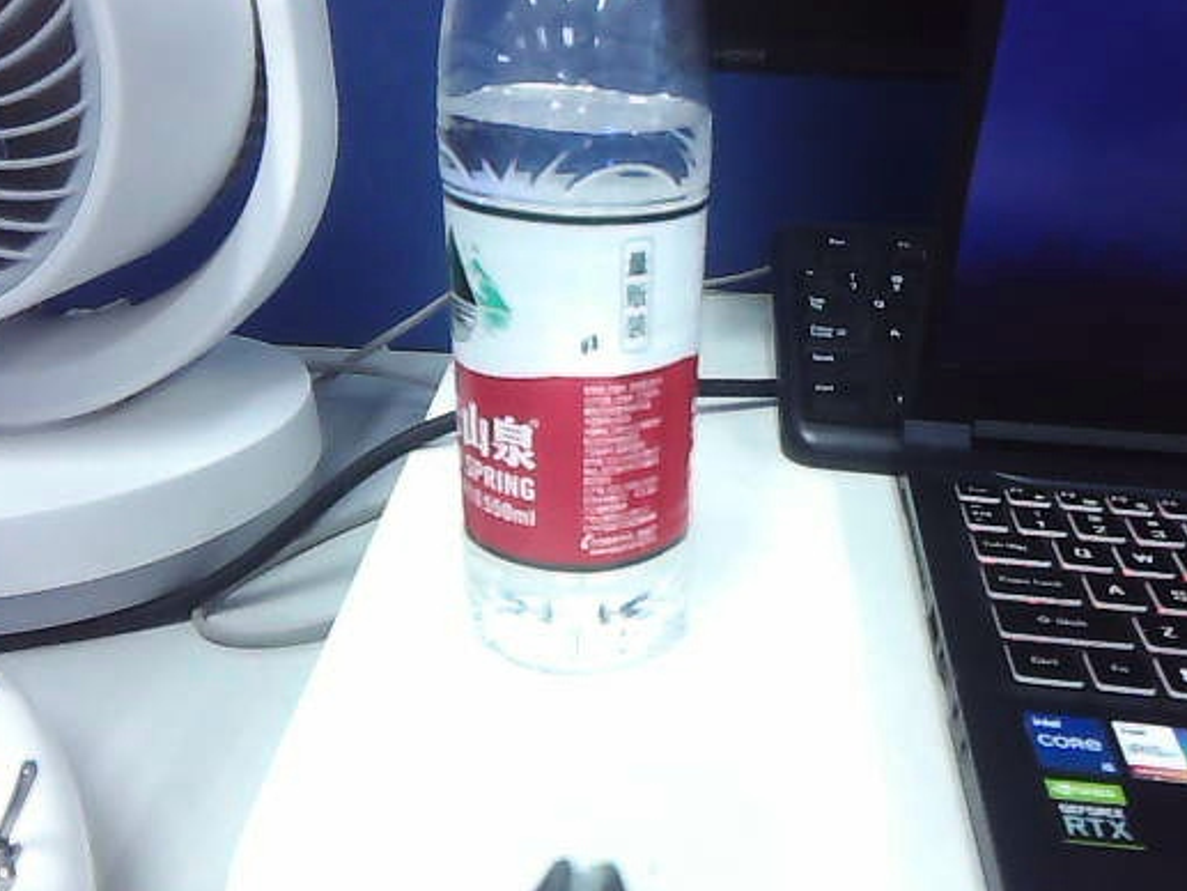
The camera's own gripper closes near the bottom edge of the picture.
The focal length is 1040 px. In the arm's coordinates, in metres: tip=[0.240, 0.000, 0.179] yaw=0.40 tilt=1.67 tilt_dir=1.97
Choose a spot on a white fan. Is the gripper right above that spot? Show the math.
White fan: at (92, 246)
Where the gripper would land: below the picture
Error right in the picture ≈ -0.178 m
Error up in the picture ≈ 0.257 m
Picture right, in the arm's axes = (cos(yaw), sin(yaw)) = (cos(0.40), sin(0.40)) = (0.921, 0.389)
Picture up, in the arm's axes = (-sin(yaw), cos(yaw)) = (-0.389, 0.921)
Move = error right * picture right + error up * picture up = -0.178 * (0.921, 0.389) + 0.257 * (-0.389, 0.921) = (-0.264, 0.167) m
Target = tip + move = (0.240, 0.000) + (-0.264, 0.167) = (-0.024, 0.167) m
Length of the move = sqrt((-0.264)^2 + 0.167^2) = 0.312 m
Lined up (within 0.02 m)? 0.312 >= 0.02, so no
